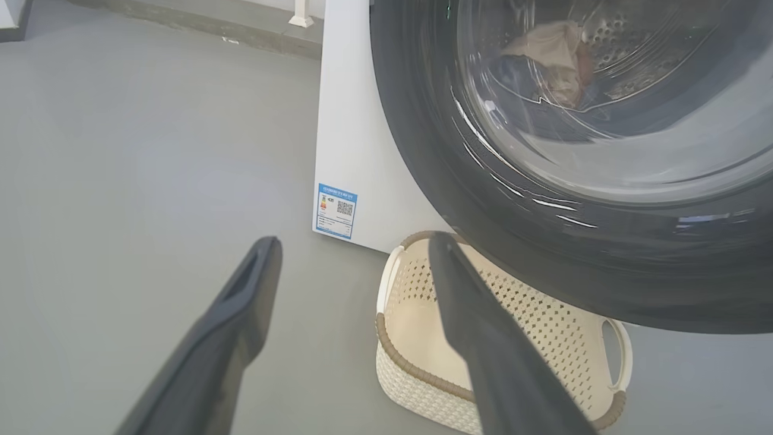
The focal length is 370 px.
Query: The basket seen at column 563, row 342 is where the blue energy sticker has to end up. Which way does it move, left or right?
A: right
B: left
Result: A
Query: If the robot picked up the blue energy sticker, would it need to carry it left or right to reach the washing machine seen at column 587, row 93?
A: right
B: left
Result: A
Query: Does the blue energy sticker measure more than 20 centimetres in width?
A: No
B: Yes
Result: A
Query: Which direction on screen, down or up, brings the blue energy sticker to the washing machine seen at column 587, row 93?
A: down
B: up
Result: B
